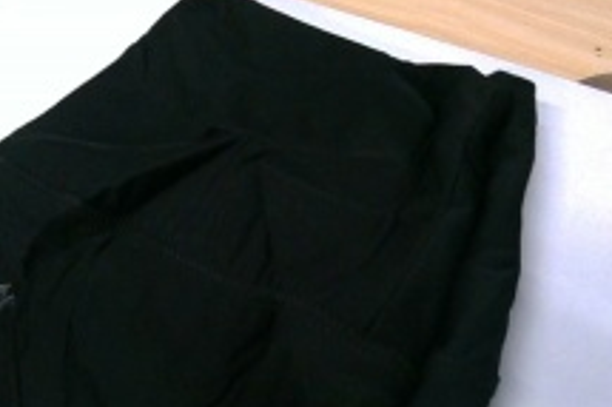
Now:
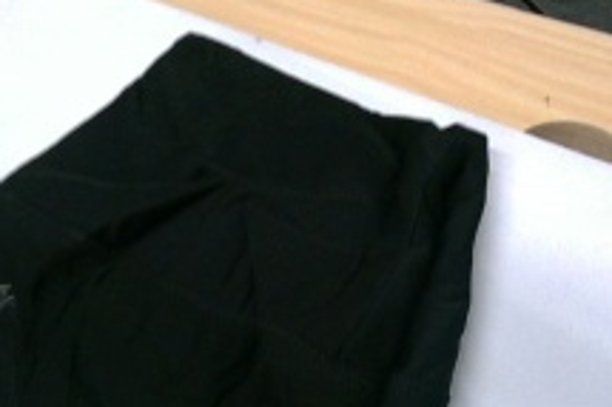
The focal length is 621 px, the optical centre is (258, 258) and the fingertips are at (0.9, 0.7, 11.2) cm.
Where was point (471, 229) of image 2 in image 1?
[518, 188]
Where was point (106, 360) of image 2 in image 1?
[105, 338]
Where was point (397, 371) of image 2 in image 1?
[436, 348]
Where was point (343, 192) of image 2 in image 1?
[370, 149]
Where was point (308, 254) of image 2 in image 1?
[333, 217]
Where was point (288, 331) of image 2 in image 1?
[310, 303]
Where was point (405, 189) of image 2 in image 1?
[443, 143]
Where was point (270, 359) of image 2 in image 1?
[290, 336]
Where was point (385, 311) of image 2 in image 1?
[422, 280]
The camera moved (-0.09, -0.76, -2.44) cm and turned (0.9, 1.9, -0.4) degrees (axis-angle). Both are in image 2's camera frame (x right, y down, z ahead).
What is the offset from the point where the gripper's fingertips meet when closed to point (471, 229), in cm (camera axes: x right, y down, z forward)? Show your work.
Match in image 1: (518, 188)
Lens distortion: small
Without the rotation = (518, 188) rotated by (-0.9, -1.9, 0.4) degrees = (494, 200)
Parallax in y = 200 − 229 = -29 px
Pixels from centre = 200 − 258 = -58 px
Depth = (focal length × move down − pixels from centre × move ahead) / parallax = (621 × (-0.76) − (-58) × (-2.44)) / (-29) = (-471.96 − 141.52) / (-29) = -613.48 / (-29) = 21.2 cm
Right of the camera = (x − centre x) × depth / focal length = (471 − 258) × 21.2 / 621 = 7.3 cm
Down from the camera = (y − centre y) × depth / focal length = (229 − 258) × 21.2 / 621 = -1.0 cm
Offset = (right, down, depth) − fingertips = (7.3, -1.0, 21.2) − (0.9, 0.7, 11.2) = (6.4, -1.7, 10.0) cm
Would the fingertips close on that exact spot? no
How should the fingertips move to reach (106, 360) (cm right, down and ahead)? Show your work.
Match in image 1: (105, 338)
Lens distortion: small
Without the rotation = (105, 338) rotated by (-0.9, -1.9, 0.4) degrees = (82, 348)
Parallax in x = 82 − 106 = -24 px
Pixels from centre = 82 − 258 = -176 px
Depth = (focal length × move right − pixels from centre × move ahead) / parallax = (621 × (-0.09) − (-176) × (-2.44)) / (-24) = (-55.89 − 429.44) / (-24) = -485.33 / (-24) = 20.2 cm
Right of the camera = (x − centre x) × depth / focal length = (106 − 258) × 20.2 / 621 = -4.9 cm
Down from the camera = (y − centre y) × depth / focal length = (360 − 258) × 20.2 / 621 = 3.3 cm
Offset = (right, down, depth) − fingertips = (-4.9, 3.3, 20.2) − (0.9, 0.7, 11.2) = (-5.8, 2.6, 9.0) cm
Would the fingertips close on that exact spot? no
